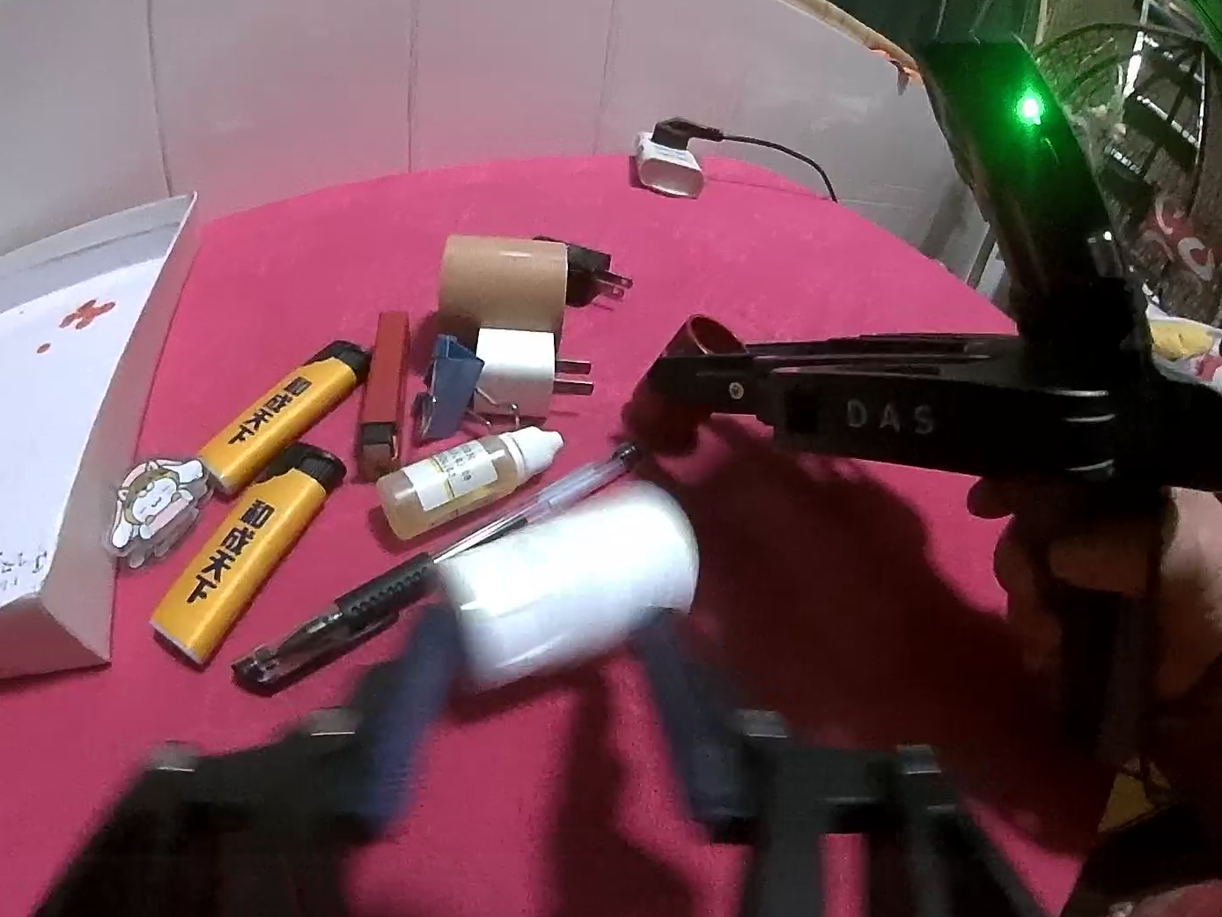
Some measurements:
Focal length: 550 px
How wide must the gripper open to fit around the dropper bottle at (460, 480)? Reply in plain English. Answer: The physical width of the dropper bottle at (460, 480) comes out to 2.0 cm.
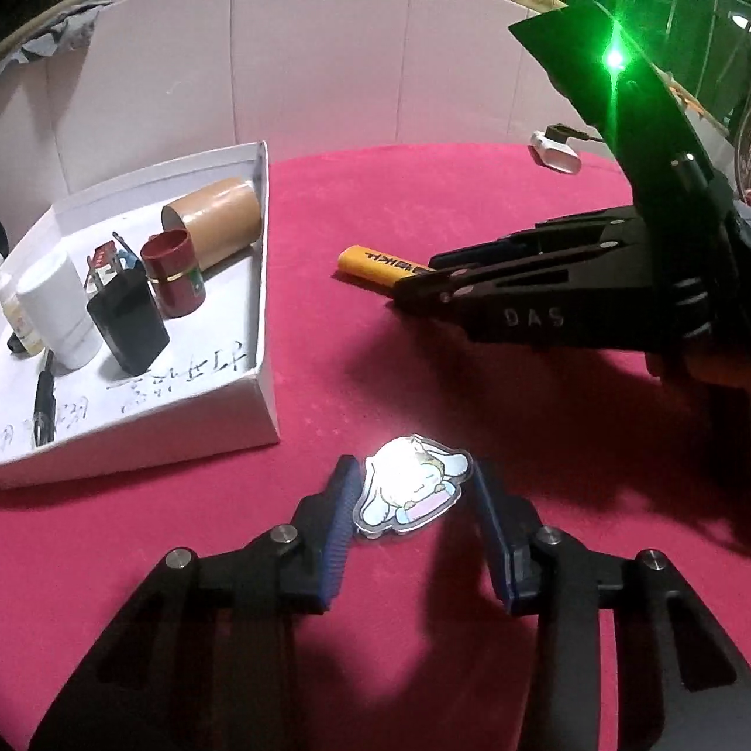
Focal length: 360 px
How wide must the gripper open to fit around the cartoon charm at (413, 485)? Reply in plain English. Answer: The physical width of the cartoon charm at (413, 485) comes out to 3.0 cm.
